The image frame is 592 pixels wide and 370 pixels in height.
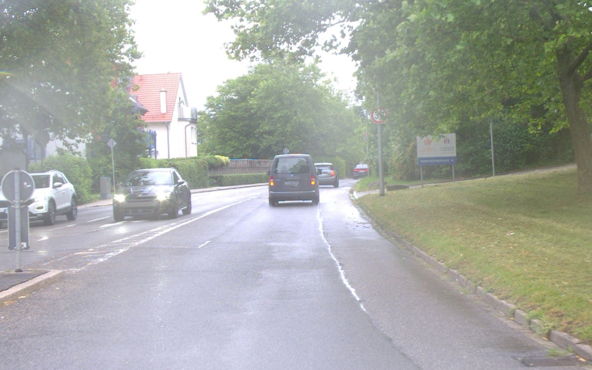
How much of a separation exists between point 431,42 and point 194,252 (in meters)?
8.16

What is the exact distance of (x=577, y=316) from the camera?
36.0 feet

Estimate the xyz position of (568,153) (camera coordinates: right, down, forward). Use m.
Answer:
(12.66, -1.44, 57.83)

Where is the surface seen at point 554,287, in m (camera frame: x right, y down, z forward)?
(2.69, 1.06, 12.98)

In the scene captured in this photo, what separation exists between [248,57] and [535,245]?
1243 centimetres

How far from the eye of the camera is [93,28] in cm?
3742

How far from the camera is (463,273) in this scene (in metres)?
16.4

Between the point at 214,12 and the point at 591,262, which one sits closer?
the point at 591,262

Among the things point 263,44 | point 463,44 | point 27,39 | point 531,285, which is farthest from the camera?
point 27,39

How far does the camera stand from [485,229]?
74.3 ft

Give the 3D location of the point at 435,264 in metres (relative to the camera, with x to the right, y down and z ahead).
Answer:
(2.04, 1.16, 18.20)

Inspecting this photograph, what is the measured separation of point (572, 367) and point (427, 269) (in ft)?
27.7

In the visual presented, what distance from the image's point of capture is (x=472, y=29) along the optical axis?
84.3ft

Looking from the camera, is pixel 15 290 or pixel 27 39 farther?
pixel 27 39

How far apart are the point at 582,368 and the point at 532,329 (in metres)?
2.00

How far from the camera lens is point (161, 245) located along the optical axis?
22714mm

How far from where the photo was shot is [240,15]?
2715 centimetres

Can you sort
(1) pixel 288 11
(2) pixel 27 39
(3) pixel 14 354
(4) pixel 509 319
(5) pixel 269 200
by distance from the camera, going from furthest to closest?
1. (5) pixel 269 200
2. (2) pixel 27 39
3. (1) pixel 288 11
4. (4) pixel 509 319
5. (3) pixel 14 354

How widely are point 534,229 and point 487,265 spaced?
5800mm

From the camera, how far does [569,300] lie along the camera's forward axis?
39.2ft

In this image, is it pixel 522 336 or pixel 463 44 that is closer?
pixel 522 336

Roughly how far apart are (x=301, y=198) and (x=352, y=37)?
14.8 meters

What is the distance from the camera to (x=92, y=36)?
3793 centimetres
